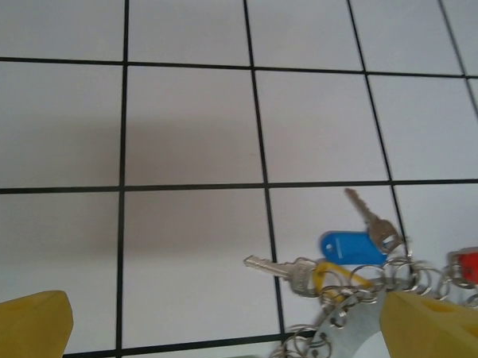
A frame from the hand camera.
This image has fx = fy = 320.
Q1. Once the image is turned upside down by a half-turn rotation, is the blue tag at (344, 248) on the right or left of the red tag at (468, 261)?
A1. Right.

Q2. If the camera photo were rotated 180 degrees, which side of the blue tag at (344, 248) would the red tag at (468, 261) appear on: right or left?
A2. Left.

